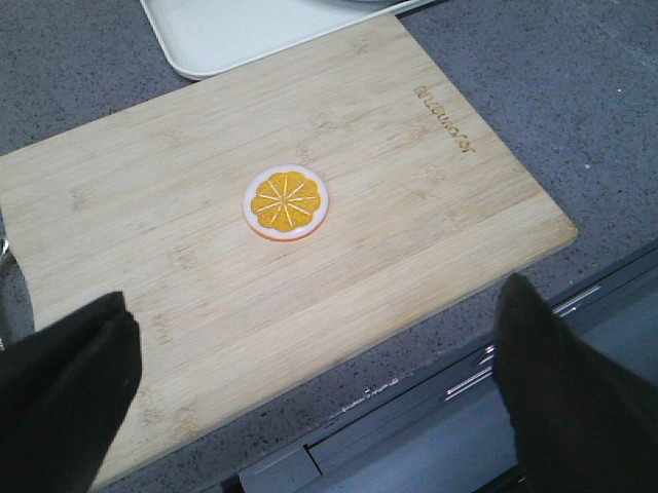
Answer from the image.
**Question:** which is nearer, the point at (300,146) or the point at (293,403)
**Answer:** point at (293,403)

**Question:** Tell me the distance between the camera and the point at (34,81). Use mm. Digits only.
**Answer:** 419

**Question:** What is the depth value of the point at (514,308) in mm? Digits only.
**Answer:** 97

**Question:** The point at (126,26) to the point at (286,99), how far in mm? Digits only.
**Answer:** 180

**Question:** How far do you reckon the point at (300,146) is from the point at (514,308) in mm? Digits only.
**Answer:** 278

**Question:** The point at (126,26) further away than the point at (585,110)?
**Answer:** yep

